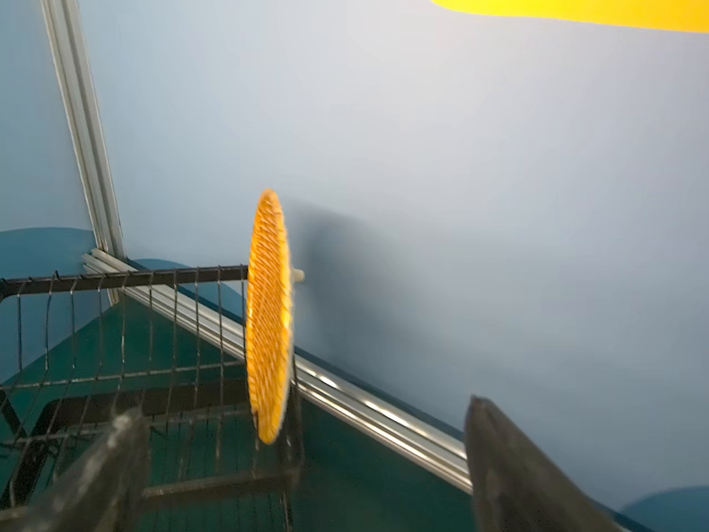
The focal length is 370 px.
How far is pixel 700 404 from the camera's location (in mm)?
395

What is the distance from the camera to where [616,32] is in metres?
0.274

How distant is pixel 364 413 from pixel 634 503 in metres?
0.277

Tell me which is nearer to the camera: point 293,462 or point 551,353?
point 293,462

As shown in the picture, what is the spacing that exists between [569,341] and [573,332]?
0.011 m

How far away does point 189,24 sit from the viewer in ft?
1.226

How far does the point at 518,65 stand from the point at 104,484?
1.135 feet

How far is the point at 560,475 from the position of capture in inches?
3.05

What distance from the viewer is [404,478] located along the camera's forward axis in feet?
1.680

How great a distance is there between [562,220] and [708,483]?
0.276 m

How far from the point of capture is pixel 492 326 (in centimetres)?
42.7

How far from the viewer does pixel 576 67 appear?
11.47 inches

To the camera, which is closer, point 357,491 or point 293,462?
point 293,462

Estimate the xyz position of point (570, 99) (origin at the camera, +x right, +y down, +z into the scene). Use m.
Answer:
(0.163, -0.123, 0.303)

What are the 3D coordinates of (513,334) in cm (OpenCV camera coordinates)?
(15.7, 6.1, 42.4)

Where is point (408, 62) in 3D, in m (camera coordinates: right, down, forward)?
(0.046, -0.170, 0.323)

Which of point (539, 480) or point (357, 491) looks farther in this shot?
point (357, 491)

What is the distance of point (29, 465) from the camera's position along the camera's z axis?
1.266 ft

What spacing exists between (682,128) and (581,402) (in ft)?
0.855

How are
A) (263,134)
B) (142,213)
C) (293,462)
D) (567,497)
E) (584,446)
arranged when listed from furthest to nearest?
(142,213) > (584,446) > (263,134) > (293,462) > (567,497)

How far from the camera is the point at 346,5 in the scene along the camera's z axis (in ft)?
1.026

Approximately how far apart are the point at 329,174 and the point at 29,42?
449 millimetres

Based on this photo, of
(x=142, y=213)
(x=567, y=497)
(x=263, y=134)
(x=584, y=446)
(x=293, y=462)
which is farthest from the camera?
(x=142, y=213)
